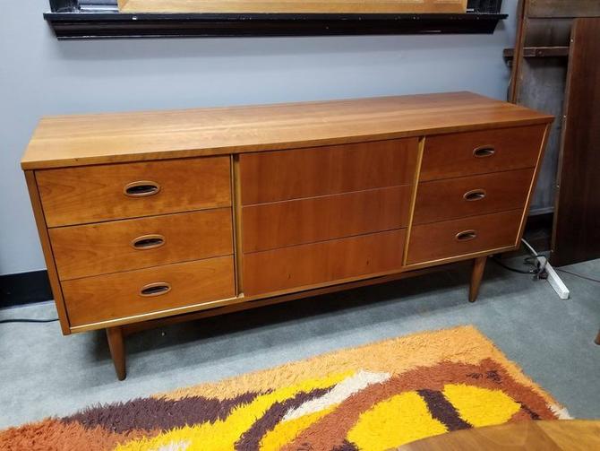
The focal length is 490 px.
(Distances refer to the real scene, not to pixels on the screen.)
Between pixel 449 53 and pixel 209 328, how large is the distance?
4.81 feet

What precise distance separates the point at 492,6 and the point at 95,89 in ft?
5.23

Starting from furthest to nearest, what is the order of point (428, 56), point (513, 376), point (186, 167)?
point (428, 56) > point (513, 376) > point (186, 167)

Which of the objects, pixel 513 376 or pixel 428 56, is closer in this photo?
pixel 513 376

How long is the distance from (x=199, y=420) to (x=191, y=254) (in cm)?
48

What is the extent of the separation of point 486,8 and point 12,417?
2.24 m

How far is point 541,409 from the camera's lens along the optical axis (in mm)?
1482

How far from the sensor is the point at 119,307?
1.42 metres

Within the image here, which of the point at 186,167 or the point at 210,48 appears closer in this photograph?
the point at 186,167

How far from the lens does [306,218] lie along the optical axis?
4.92ft

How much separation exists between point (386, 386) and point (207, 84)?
1190mm

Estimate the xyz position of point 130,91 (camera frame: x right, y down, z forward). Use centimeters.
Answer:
(-58, -45, 168)

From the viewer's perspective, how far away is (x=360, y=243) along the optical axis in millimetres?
1618

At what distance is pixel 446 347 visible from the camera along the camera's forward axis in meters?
1.72

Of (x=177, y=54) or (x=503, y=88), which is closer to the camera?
(x=177, y=54)

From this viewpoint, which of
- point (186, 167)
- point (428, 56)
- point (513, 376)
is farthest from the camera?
point (428, 56)

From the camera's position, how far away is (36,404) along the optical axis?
1.46 m

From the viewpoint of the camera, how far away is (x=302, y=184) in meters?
1.44

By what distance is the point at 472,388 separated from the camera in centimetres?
155

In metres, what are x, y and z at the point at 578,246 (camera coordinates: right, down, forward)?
(1.25, 0.09, 2.22)

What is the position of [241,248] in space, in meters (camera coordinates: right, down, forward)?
(-0.18, 0.07, 1.47)

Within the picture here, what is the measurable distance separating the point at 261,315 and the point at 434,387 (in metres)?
0.68

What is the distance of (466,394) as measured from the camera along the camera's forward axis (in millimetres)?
1527
